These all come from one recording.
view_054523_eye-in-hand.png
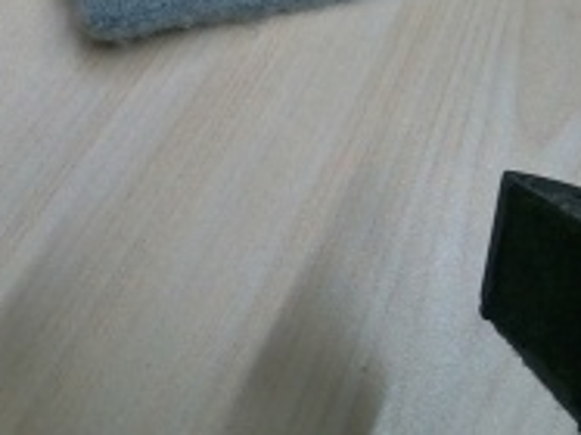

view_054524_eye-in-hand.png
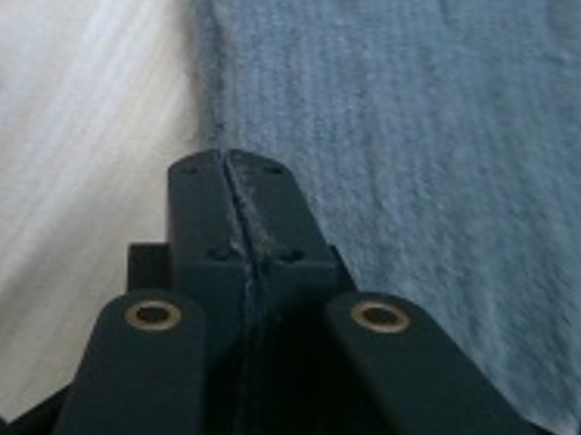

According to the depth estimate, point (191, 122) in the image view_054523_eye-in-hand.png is 13cm from the camera.
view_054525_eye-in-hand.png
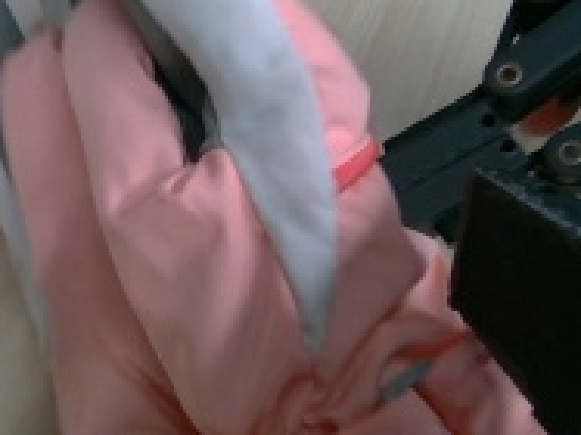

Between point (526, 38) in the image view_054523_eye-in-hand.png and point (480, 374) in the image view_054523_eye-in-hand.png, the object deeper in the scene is point (526, 38) in the image view_054523_eye-in-hand.png.
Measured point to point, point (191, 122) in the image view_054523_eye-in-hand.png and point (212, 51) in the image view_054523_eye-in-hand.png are 2cm apart.
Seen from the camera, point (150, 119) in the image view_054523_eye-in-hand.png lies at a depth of 13cm.
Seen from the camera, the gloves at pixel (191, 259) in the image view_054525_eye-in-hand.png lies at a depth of 11cm.
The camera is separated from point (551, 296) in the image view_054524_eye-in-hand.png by 12cm.
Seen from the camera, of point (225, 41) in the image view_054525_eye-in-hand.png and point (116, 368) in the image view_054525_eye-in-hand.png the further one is point (116, 368) in the image view_054525_eye-in-hand.png.
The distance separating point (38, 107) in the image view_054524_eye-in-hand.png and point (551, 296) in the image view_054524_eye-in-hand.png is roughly 10cm.
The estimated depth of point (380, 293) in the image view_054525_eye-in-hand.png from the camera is 11cm.
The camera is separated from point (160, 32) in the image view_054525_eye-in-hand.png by 13cm.
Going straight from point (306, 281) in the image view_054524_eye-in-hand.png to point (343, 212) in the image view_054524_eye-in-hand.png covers 4cm.
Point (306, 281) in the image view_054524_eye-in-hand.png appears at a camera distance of 8cm.
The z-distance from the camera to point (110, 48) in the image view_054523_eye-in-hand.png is 13cm.
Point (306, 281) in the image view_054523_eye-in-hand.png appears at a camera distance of 13cm.
